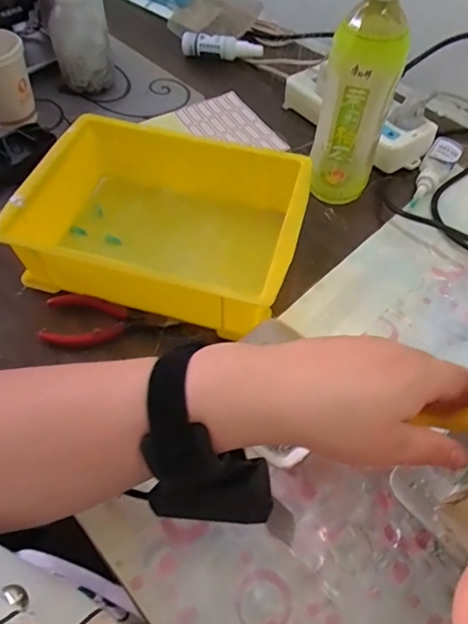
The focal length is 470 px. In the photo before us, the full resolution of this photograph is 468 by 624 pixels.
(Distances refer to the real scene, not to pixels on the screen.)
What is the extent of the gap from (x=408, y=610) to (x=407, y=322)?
222mm

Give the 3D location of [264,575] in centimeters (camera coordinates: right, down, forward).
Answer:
(2.0, 17.3, 31.9)

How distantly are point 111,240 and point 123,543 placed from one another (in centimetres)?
27.1

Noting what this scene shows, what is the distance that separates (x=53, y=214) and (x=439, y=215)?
393mm

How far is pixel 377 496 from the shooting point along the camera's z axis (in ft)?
1.136

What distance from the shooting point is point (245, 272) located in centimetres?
48.1

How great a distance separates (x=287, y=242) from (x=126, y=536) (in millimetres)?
247

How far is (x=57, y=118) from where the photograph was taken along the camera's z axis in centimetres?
58.6

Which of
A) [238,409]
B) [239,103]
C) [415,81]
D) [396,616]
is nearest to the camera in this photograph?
[238,409]

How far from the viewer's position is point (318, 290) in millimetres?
446

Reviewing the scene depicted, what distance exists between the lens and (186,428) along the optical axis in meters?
0.243

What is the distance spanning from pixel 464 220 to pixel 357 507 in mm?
319

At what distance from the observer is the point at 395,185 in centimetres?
52.6

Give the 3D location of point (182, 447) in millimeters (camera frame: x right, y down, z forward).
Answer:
(-27, 70, 247)

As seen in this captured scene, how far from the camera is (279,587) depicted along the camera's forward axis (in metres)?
0.315

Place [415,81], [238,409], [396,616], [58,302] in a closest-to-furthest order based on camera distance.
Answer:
[238,409] → [396,616] → [58,302] → [415,81]

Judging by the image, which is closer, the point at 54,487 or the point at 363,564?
the point at 54,487

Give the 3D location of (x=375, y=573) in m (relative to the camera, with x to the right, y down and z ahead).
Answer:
(0.094, 0.174, 0.323)

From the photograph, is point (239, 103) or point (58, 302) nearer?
point (58, 302)

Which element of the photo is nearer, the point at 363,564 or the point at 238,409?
the point at 238,409

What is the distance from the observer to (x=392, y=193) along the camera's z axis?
52.4 cm

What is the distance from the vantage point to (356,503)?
345 millimetres

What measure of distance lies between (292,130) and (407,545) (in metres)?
0.498
